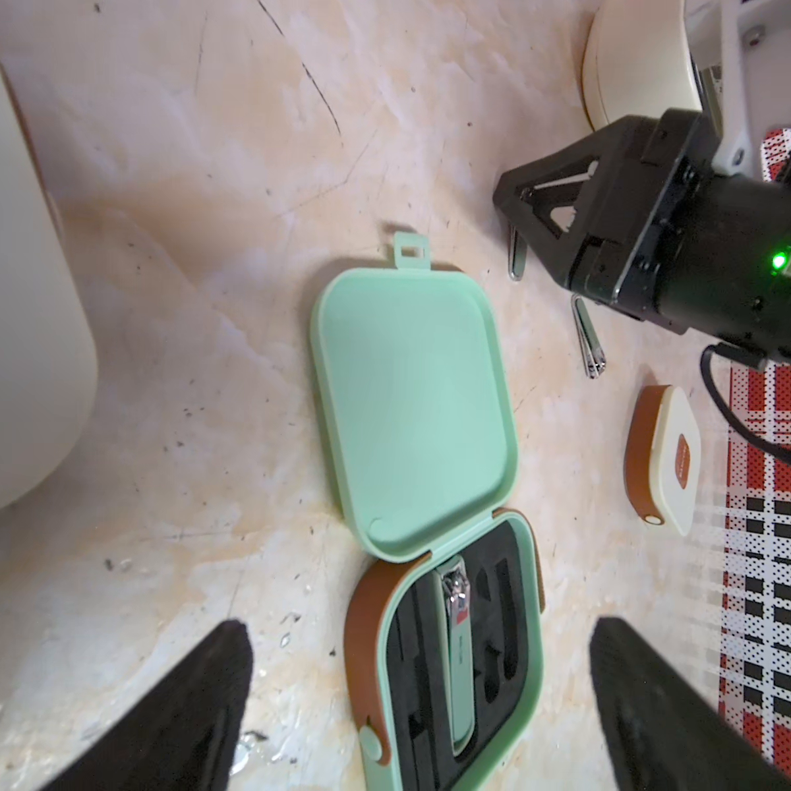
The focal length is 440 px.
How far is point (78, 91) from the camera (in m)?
0.112
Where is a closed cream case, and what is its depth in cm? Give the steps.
Position in the image: (664, 459)
Edge pixels: (655, 524), (671, 385)
Size in the image = sqrt((671 - 655)^2 + (524 - 385)^2) = 140 px
Physical size: about 11.1 cm
Distance = focal length * physical size / size in the image = 440 * 11.1 / 140 = 34.9 cm
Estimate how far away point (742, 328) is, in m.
0.165
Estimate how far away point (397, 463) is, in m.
0.181
